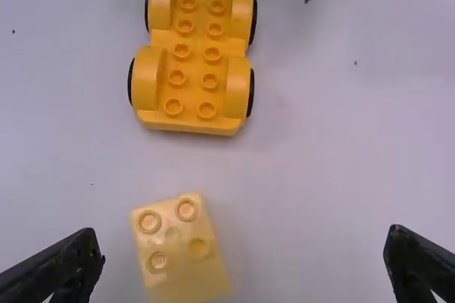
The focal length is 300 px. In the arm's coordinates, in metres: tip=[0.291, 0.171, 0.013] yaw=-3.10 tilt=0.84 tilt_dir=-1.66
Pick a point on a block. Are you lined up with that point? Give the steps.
Block: pixel (179, 255)
Spot straight below the gripper: (228, 246)
Offset right in the picture ~ -0.022 m
Offset up in the picture ~ -0.004 m
Picture right, in the arm's axes = (cos(yaw), sin(yaw)) = (cos(-3.10), sin(-3.10)) = (-0.999, -0.042)
Picture up, in the arm's axes = (-sin(yaw), cos(yaw)) = (0.042, -0.999)
Move = offset right * picture right + offset up * picture up = -0.022 * (-0.999, -0.042) + (-0.004) * (0.042, -0.999) = (0.022, 0.005) m
New position = tip + move = (0.291, 0.171) + (0.022, 0.005) = (0.313, 0.176) m
Length of the move = sqrt(0.022**2 + 0.005**2) = 0.023 m
Lined up (within 0.02 m)? 0.023 >= 0.02, so no
